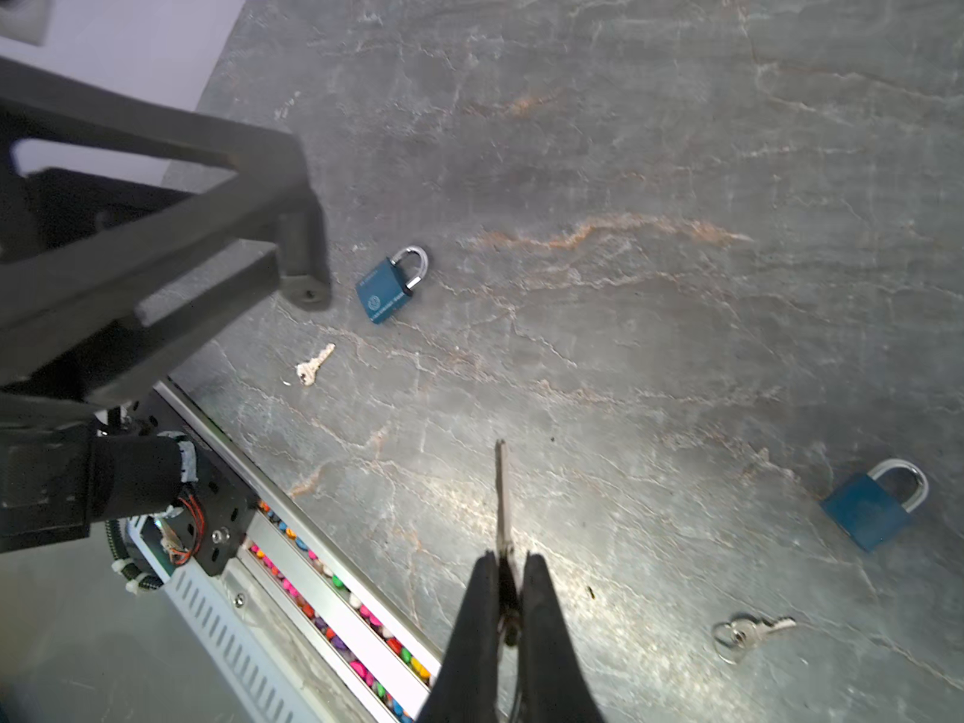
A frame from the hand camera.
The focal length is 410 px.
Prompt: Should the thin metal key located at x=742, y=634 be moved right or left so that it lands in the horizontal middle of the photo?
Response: left

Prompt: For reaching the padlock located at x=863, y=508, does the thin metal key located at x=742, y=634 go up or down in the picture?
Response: up

